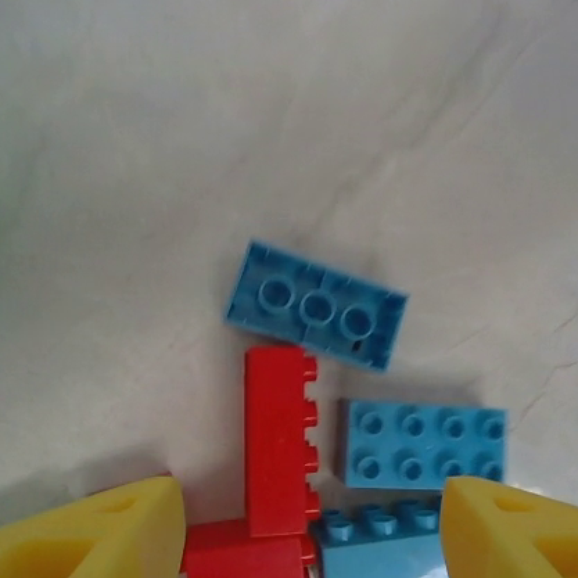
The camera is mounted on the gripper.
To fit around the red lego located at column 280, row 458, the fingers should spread 20mm.
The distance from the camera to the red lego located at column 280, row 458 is 185mm.
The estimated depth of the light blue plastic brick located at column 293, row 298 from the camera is 200mm.
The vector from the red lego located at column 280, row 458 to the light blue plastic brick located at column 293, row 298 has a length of 56mm.
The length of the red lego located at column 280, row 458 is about 63mm.
